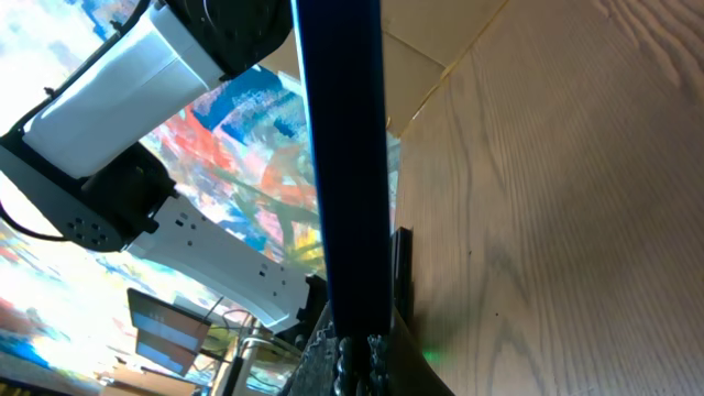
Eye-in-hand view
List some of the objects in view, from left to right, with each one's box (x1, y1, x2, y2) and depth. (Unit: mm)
colorful abstract painting: [0, 0, 324, 394]; 1060 mm
computer monitor: [128, 288, 211, 373]; 1797 mm
cardboard box: [260, 33, 443, 135]; 810 mm

